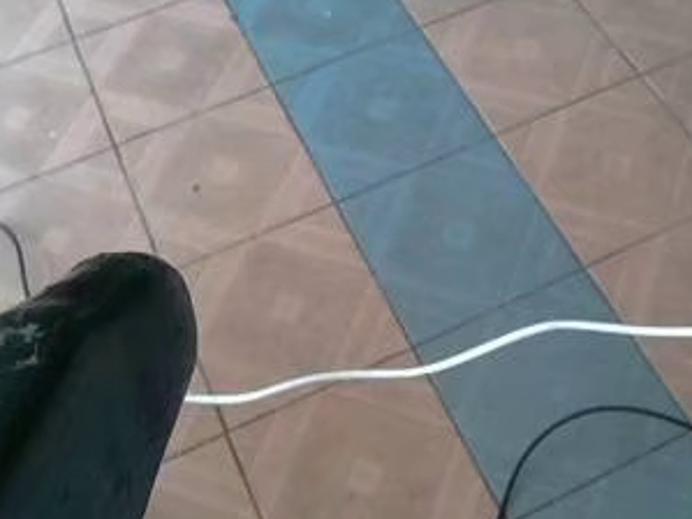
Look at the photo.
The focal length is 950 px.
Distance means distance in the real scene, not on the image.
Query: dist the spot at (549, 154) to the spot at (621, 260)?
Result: 15.0 centimeters
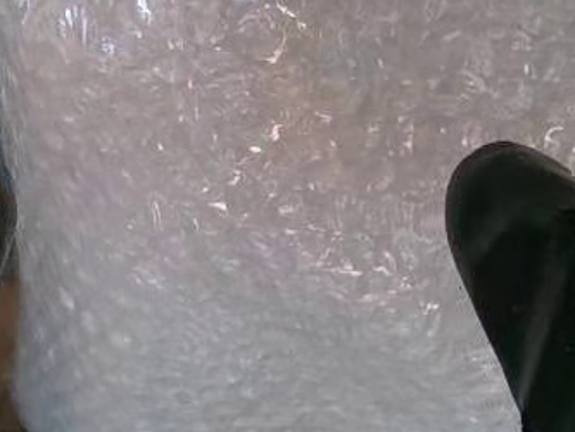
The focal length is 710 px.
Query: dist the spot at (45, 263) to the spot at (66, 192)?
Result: 3.0 centimeters
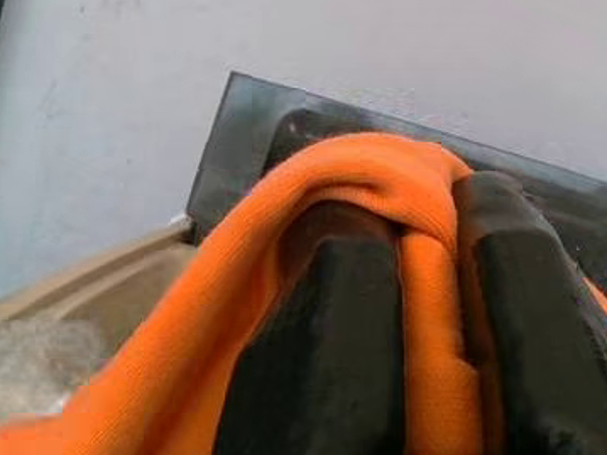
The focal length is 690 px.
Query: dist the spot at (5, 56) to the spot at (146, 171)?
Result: 22.2 centimeters
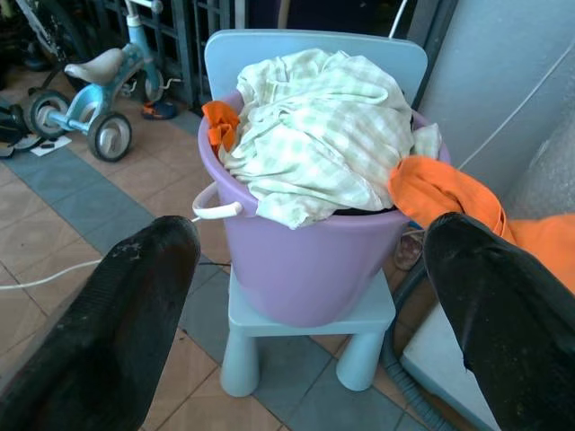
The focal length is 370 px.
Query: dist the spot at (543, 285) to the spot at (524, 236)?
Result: 34.6 centimeters
